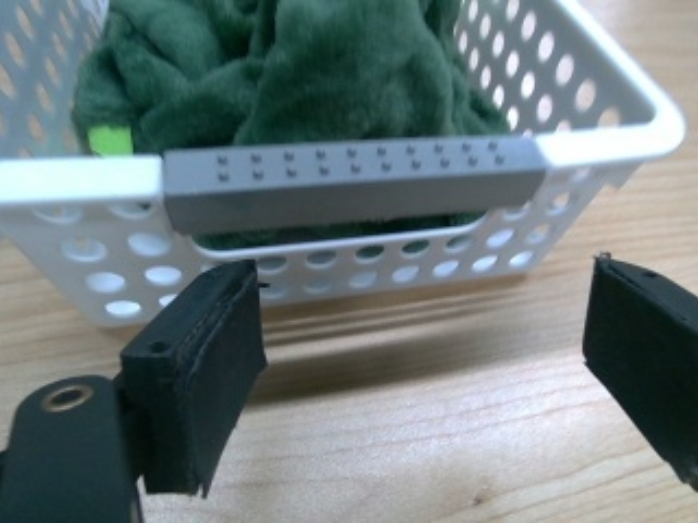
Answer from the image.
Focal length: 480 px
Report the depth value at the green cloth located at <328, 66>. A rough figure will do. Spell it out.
Four inches.
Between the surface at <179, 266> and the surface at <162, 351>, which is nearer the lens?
The surface at <162, 351>.
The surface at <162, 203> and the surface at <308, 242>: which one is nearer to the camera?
The surface at <162, 203>.
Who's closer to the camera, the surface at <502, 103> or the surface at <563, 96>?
The surface at <563, 96>.
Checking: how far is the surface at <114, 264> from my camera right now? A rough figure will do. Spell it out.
Five inches.
